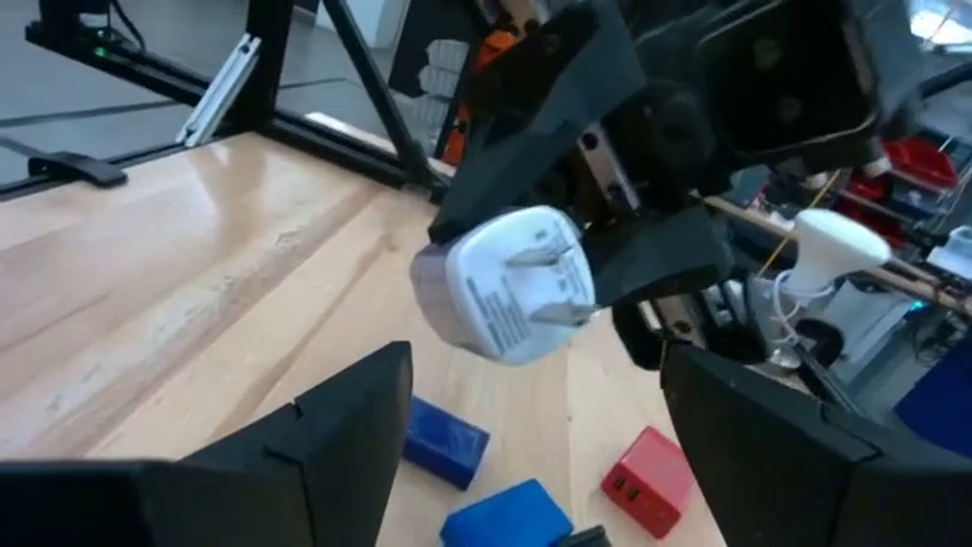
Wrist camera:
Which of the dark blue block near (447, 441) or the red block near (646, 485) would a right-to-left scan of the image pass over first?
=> The red block
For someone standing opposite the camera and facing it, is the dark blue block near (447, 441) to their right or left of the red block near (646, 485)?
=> Right
